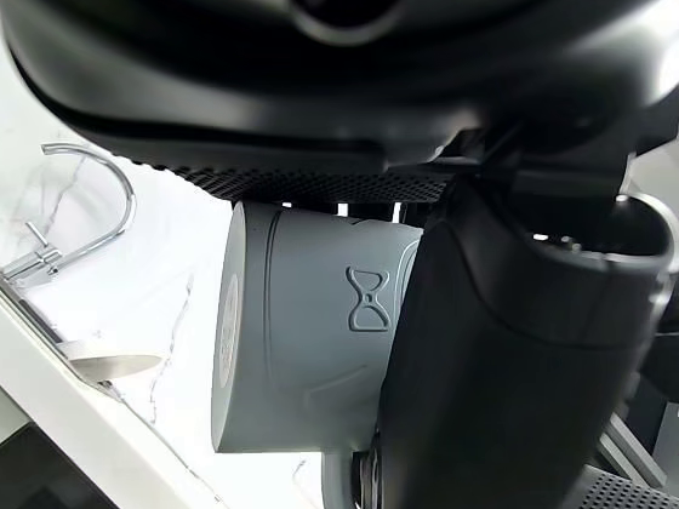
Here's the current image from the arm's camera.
What is the distance between the camera and the spot at pixel column 46, row 206, in millimeters? Just the number.

893

Estimate how far the spot at pixel column 422, row 278 lies from the spot at pixel column 338, row 341 in the physical scene. Answer in millimeters. Just the number.

28

Give me the range from the camera to the spot at pixel column 422, row 278. Answer in millimeters. Just the number.

72

